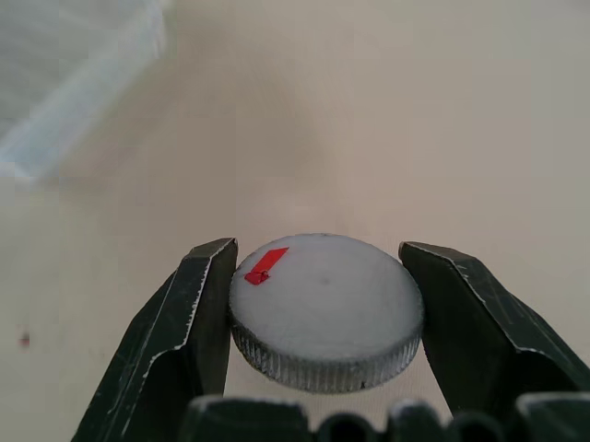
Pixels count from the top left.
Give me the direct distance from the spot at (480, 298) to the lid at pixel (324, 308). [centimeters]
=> 3.0
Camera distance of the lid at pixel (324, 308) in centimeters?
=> 7.8
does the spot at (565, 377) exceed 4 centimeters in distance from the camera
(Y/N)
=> Y
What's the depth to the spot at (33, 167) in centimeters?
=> 14.3
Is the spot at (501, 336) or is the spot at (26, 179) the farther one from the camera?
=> spot at (26, 179)
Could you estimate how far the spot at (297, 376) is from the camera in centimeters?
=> 7.0
